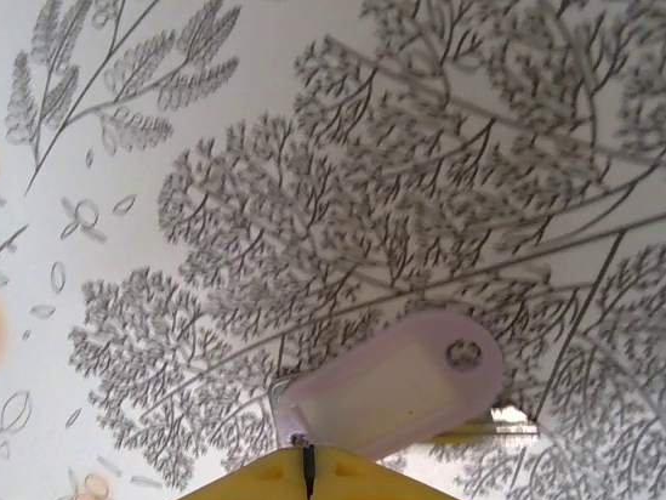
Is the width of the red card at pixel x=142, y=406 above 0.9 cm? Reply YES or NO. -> not in this picture
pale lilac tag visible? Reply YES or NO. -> YES
